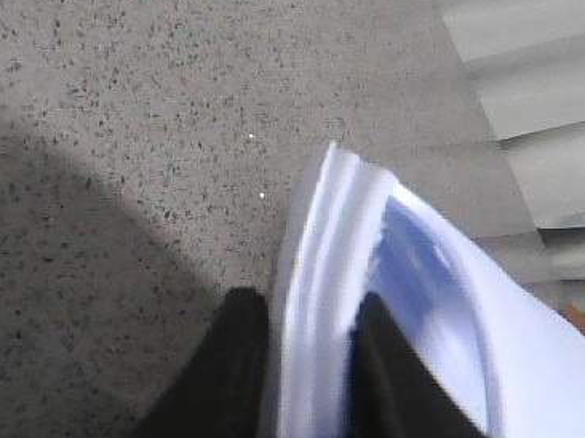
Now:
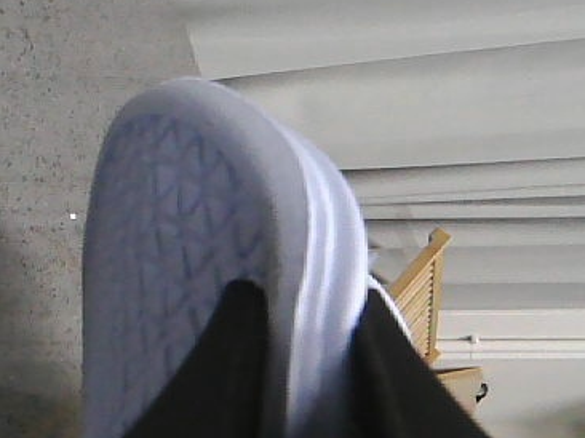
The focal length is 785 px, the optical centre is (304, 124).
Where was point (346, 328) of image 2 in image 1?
moved
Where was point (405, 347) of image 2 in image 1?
on the gripper
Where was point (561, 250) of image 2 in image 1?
out of view
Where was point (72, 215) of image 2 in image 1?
hidden
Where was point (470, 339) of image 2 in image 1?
out of view
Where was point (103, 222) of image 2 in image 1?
moved
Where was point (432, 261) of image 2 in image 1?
out of view
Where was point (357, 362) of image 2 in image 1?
on the gripper
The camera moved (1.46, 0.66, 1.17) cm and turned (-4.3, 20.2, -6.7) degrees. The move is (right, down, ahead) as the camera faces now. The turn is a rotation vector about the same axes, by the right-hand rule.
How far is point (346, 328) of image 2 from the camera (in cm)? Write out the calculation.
In image 1: it moved, so can't triangulate
Depth by eye: about 9.8 cm
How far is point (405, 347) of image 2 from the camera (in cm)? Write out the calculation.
In image 1: it moves with the camera, so can't triangulate
Depth by eye: about 9.5 cm
